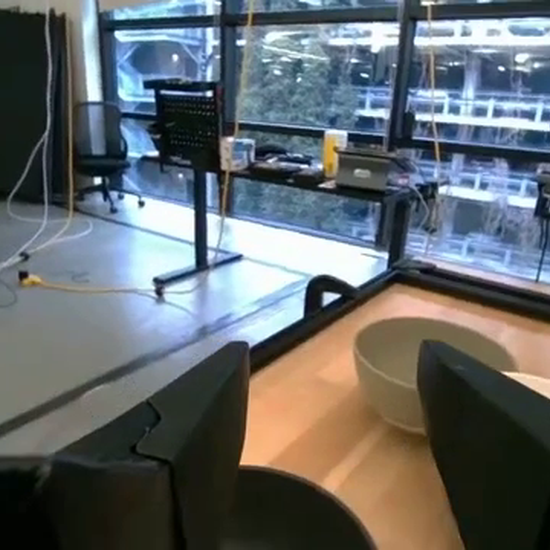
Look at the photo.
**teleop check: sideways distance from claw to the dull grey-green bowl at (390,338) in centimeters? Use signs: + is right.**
9.3

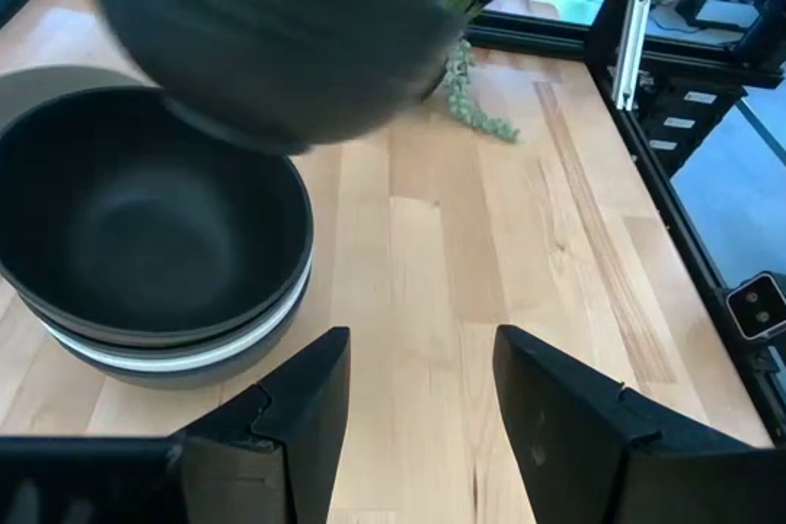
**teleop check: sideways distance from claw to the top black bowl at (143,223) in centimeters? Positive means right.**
-15.0

